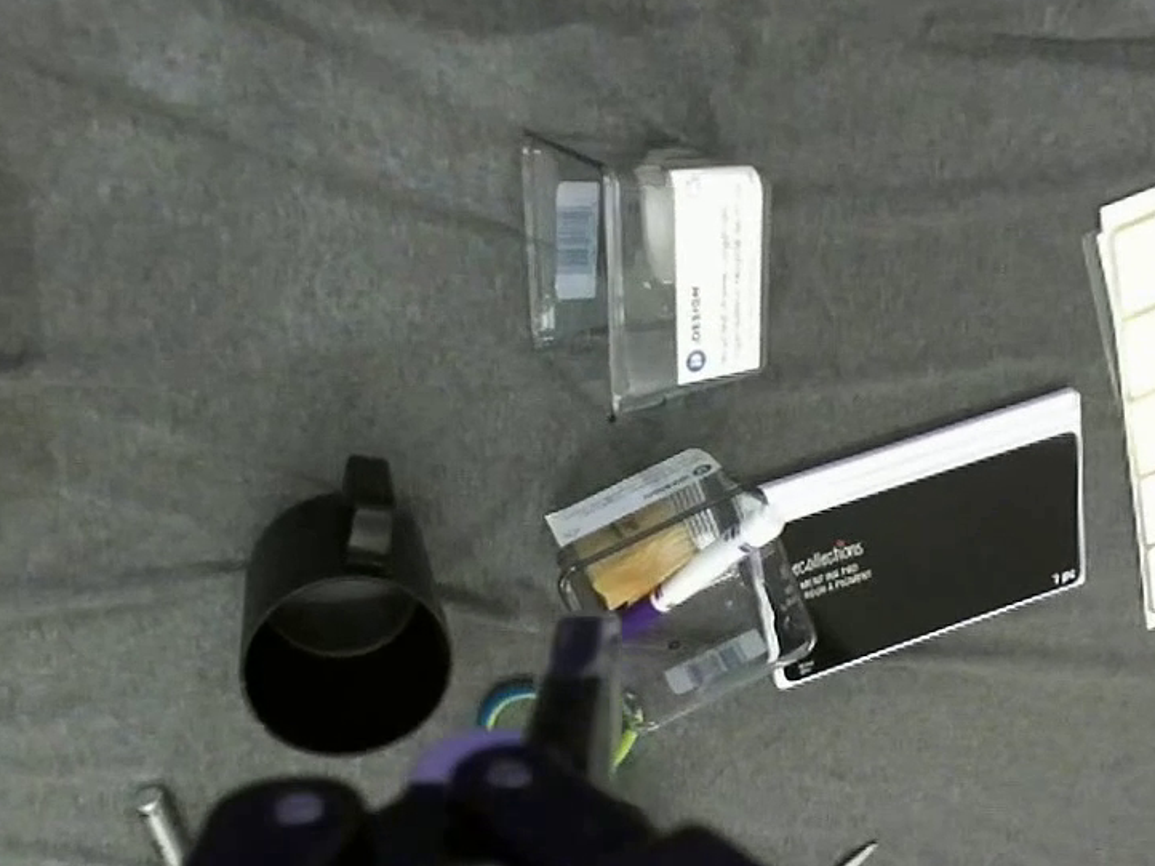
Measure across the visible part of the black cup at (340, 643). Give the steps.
Actual size ≈ 11.6 cm
Edge pixels: (303, 503), (368, 749)
Size in the image = √((368 - 303)² + (749 - 503)²) = 254 px
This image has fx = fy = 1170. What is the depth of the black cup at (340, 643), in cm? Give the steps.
Distance from the camera = focal length · actual size / size in the image = 1170 · 11.6 / 254 = 53.4 cm
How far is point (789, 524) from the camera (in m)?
0.624
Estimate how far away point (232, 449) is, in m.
0.537
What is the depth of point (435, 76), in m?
0.489
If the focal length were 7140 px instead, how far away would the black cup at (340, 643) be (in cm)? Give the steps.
Distance from the camera = focal length · actual size / size in the image = 7140 · 11.6 / 254 = 326.1 cm
